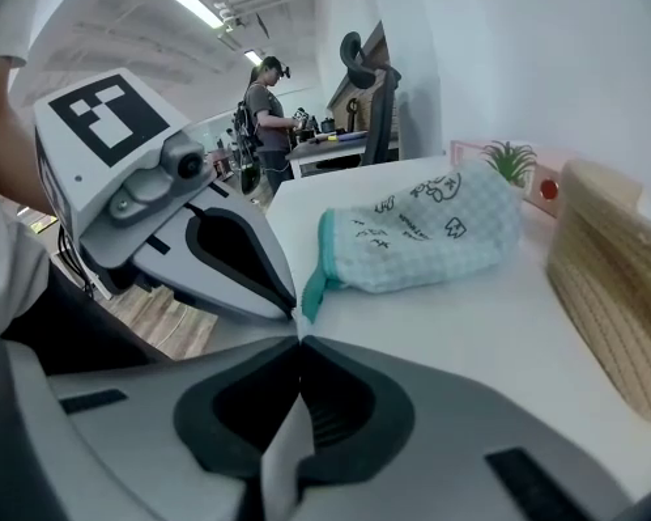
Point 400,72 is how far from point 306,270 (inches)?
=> 36.0 in
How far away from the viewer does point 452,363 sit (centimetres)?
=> 10.1 cm
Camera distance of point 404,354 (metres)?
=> 0.112 m
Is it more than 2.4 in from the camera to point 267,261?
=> yes
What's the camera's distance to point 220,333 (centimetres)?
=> 13.9 cm
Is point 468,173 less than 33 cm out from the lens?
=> yes
